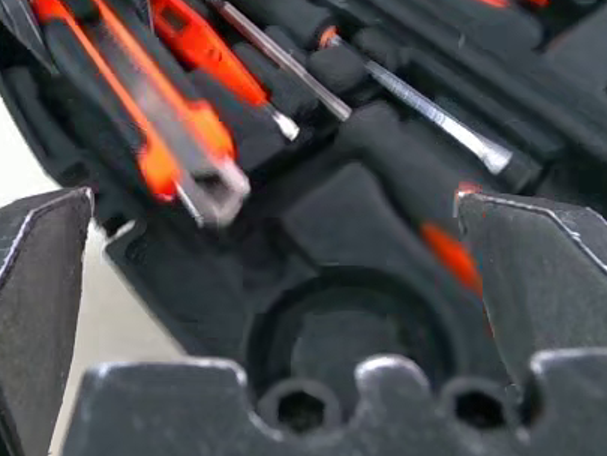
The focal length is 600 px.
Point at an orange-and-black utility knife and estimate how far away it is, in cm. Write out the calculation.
Location: (101, 44)
Edge pixels: (106, 117), (179, 64)
Span in the image = sqrt((179 - 106)^2 + (117 - 64)^2) = 90 px
Real span ≈ 3.2 cm
Depth = focal length * real span / span in the image = 600 * 3.2 / 90 = 21.3 cm
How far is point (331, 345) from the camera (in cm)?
17.2
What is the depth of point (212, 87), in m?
0.226
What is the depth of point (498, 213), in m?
0.089
